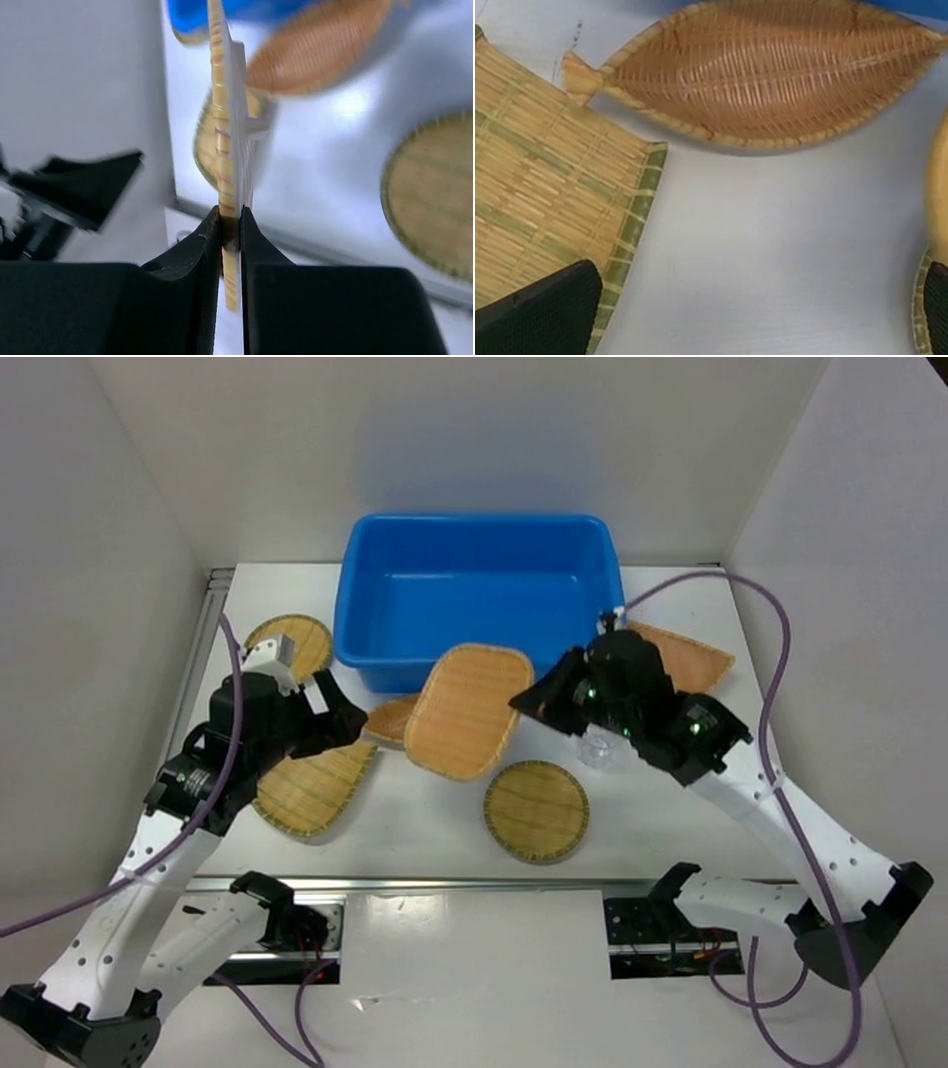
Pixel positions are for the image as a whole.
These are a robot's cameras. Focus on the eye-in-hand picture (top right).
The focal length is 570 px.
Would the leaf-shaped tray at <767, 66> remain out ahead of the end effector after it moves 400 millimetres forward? No
